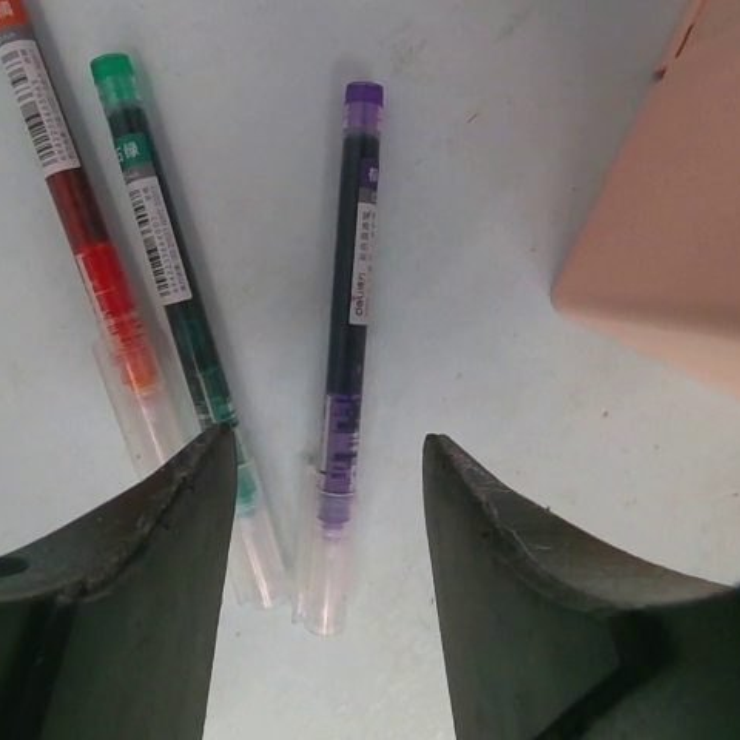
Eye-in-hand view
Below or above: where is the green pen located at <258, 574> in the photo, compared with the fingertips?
Below.
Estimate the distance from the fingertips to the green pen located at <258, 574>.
0.049 m.
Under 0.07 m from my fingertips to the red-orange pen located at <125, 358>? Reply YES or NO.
YES.
